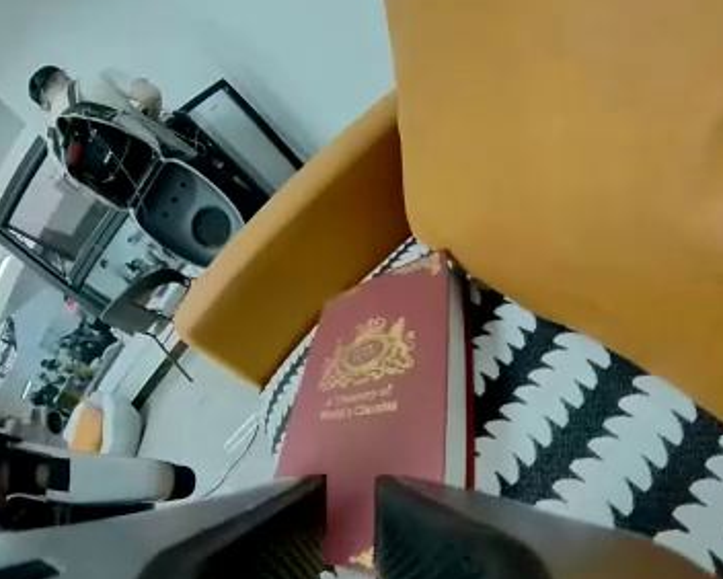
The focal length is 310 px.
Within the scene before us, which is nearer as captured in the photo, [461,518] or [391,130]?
[461,518]

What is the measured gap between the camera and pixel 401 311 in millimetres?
255

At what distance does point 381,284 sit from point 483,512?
9.03 inches

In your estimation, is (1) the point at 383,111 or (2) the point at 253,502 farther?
(1) the point at 383,111

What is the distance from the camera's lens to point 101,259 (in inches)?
66.96

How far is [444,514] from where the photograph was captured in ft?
0.233

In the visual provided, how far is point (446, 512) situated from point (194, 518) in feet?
0.221

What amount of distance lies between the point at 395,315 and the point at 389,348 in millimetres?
31

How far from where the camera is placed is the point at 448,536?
0.063 meters

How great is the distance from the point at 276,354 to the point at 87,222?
204.5 centimetres

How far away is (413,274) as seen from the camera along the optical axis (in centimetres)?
28.2

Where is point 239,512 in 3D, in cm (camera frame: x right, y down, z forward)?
(-3.3, 6.0, 7.0)

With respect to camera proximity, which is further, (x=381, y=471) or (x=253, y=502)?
(x=381, y=471)

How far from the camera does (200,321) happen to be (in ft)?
1.367

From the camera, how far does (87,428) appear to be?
4.397 feet

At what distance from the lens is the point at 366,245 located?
0.478 meters

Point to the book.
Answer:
[387,382]

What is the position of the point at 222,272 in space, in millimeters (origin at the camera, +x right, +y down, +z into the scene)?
(-195, -26, 417)
